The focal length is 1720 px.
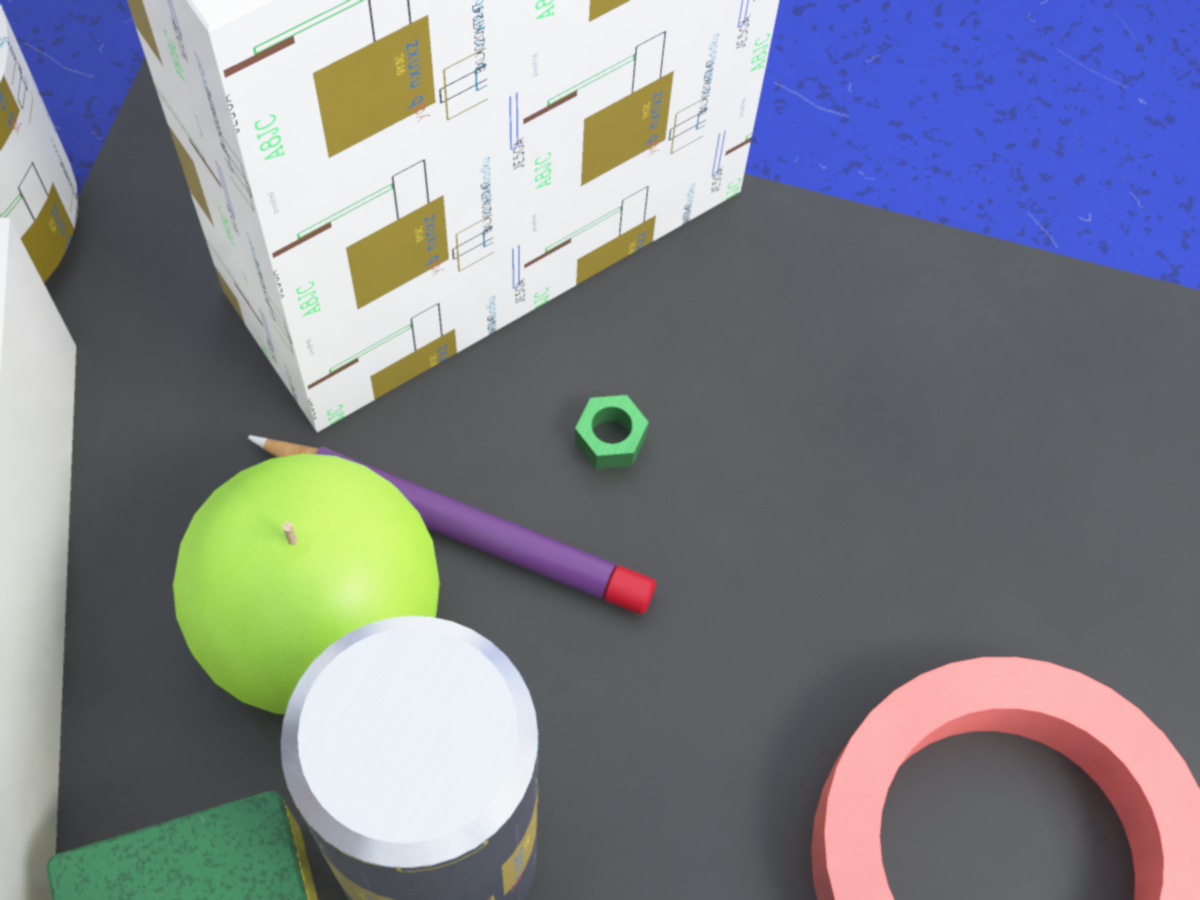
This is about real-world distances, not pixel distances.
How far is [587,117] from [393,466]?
0.410ft

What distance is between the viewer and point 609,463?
20.55 inches

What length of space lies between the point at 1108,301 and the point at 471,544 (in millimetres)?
221

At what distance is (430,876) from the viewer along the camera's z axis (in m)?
0.357

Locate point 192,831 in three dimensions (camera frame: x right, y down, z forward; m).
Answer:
(-0.103, 0.096, 0.435)

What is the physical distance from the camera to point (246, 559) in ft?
1.447

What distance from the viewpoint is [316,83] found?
15.12 inches

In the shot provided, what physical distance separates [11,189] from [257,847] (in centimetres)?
20.4

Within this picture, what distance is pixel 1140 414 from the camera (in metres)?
0.539

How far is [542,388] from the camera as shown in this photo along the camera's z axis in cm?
53.6

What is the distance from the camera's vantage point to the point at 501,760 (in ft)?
1.153

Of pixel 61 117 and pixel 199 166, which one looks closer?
pixel 199 166

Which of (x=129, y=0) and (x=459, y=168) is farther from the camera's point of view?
(x=459, y=168)

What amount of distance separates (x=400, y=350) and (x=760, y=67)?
13.5 centimetres

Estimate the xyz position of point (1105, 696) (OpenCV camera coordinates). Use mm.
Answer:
(140, 68, 476)

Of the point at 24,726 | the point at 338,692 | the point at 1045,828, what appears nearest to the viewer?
the point at 338,692

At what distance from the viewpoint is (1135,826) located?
478 millimetres
